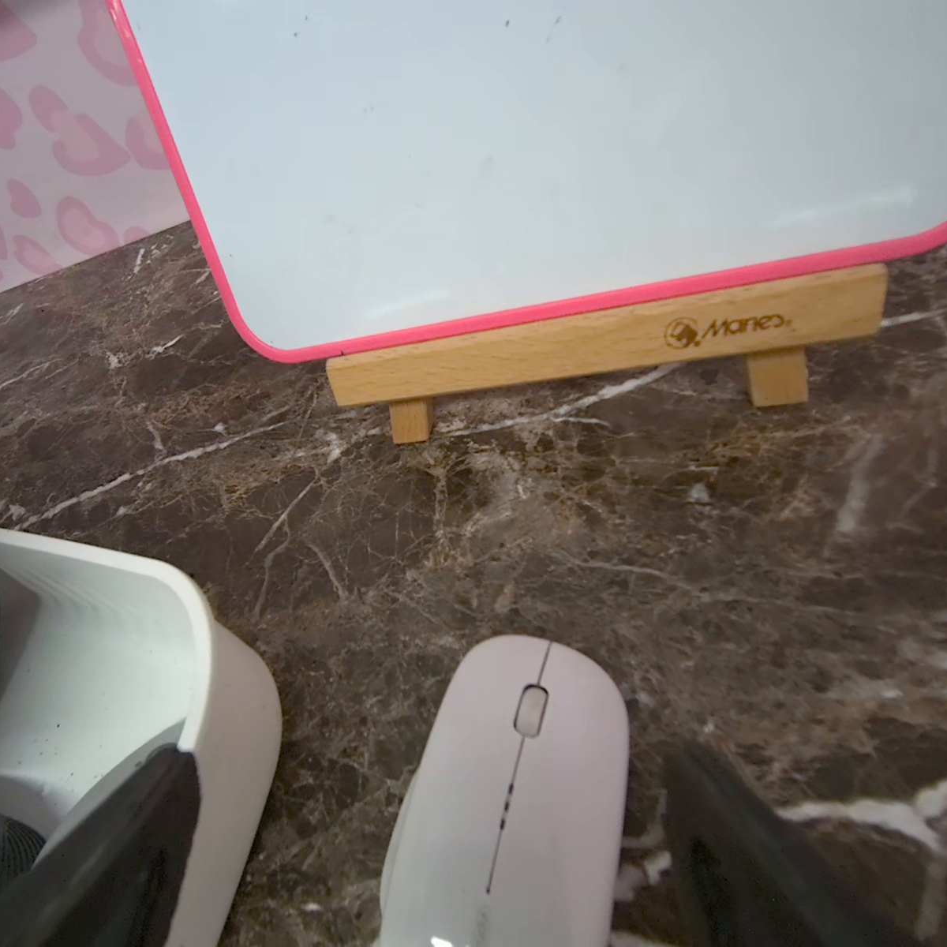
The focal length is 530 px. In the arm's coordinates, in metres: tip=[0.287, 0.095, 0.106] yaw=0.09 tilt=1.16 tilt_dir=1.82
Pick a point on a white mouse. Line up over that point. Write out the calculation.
White mouse: at (503, 856)
Spot straight below the gripper: (503, 827)
Offset right in the image ≈ -0.001 m
Offset up in the image ≈ -0.006 m
Image right, in the arm's axes = (cos(yaw), sin(yaw)) = (cos(0.09), sin(0.09)) = (0.996, 0.090)
Image up, in the arm's axes = (-sin(yaw), cos(yaw)) = (-0.090, 0.996)
Move = offset right × image right + offset up × image up = -0.001 × (0.996, 0.090) + (-0.006) × (-0.090, 0.996) = (0.000, -0.006) m
New position = tip + move = (0.287, 0.095) + (0.000, -0.006) = (0.287, 0.089) m
Distance to move = √(0.000² + (-0.006)²) = 0.006 m
Lined up already (within 0.02 m)? 0.006 < 0.02, so yes
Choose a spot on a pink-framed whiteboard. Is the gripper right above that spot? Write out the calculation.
Pink-framed whiteboard: at (451, 166)
Spot straight below the gripper: (503, 827)
Offset right in the image ≈ 0.013 m (measured in the arm's xy plane; from this camera angle, the point appears left of the landing spot)
Offset up in the image ≈ 0.182 m
Image right, in the arm's axes = (cos(yaw), sin(yaw)) = (cos(0.09), sin(0.09)) = (0.996, 0.090)
Image up, in the arm's axes = (-sin(yaw), cos(yaw)) = (-0.090, 0.996)
Move = offset right × image right + offset up × image up = 0.013 × (0.996, 0.090) + 0.182 × (-0.090, 0.996) = (-0.003, 0.182) m
New position = tip + move = (0.287, 0.095) + (-0.003, 0.182) = (0.284, 0.277) m
Distance to move = √((-0.003)² + 0.182²) = 0.182 m
Lined up (within 0.02 m)? 0.182 ≥ 0.02, so no
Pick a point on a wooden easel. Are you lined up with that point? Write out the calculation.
Wooden easel: at (761, 320)
Spot straight below the gripper: (503, 827)
Offset right in the image ≈ 0.102 m
Offset up in the image ≈ 0.126 m
Image right, in the arm's axes = (cos(yaw), sin(yaw)) = (cos(0.09), sin(0.09)) = (0.996, 0.090)
Image up, in the arm's axes = (-sin(yaw), cos(yaw)) = (-0.090, 0.996)
Move = offset right × image right + offset up × image up = 0.102 × (0.996, 0.090) + 0.126 × (-0.090, 0.996) = (0.090, 0.135) m
New position = tip + move = (0.287, 0.095) + (0.090, 0.135) = (0.377, 0.230) m
Distance to move = √(0.090² + 0.135²) = 0.162 m
Lined up (within 0.02 m)? 0.162 ≥ 0.02, so no
